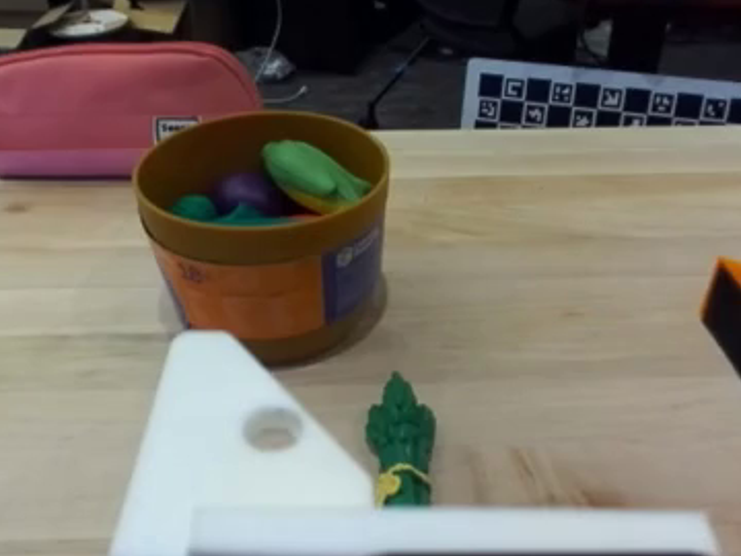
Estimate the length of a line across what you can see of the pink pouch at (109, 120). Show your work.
True span ≈ 10.6 cm
Edges: (109, 42), (109, 178)
Apparent span = 178 - 42 = 136 px
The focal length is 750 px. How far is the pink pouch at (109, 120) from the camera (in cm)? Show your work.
Depth = focal length × true span / apparent span = 750 × 10.6 / 136 = 58.5 cm
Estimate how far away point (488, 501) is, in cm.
34.8
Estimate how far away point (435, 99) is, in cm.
296.8
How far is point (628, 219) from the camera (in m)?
0.551
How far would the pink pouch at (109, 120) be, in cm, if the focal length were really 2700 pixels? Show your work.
Depth = focal length × true span / apparent span = 2700 × 10.6 / 136 = 210.4 cm
